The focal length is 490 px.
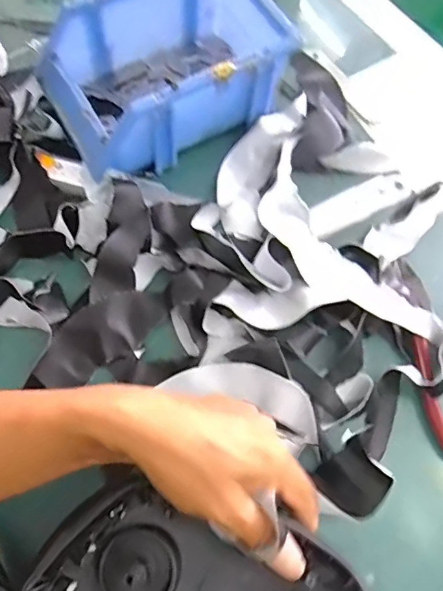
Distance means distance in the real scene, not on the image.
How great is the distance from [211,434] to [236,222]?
0.193 meters

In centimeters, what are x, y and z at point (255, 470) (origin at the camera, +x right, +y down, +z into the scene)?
(1.7, 8.9, 25.1)

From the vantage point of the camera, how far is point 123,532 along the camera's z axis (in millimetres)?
260

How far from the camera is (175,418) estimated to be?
0.794 feet

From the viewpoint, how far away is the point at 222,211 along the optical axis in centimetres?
39.1

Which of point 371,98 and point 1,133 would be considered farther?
point 371,98

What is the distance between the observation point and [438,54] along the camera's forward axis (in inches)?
19.48

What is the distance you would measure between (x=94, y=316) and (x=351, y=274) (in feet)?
0.611

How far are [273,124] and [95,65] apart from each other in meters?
0.161

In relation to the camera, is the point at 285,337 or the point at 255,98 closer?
the point at 285,337

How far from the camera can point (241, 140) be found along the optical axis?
0.420 metres

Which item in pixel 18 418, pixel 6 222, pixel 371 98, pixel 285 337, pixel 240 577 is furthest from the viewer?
pixel 371 98

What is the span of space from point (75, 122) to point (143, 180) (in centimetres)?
6.8

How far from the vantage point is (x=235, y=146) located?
41.8 centimetres

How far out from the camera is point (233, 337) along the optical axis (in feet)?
1.162

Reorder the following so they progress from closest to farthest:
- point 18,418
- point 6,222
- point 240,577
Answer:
1. point 18,418
2. point 240,577
3. point 6,222

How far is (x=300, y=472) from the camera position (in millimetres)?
270

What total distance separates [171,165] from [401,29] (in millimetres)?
278

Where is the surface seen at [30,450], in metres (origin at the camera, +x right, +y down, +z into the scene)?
(-0.098, 0.079, 0.245)

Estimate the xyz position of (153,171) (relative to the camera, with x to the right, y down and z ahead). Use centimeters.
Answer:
(-5.6, -10.1, 40.4)

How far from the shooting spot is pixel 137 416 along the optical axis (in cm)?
23.8

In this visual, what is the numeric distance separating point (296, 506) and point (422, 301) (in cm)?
18.2

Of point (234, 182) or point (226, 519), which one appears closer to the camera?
point (226, 519)
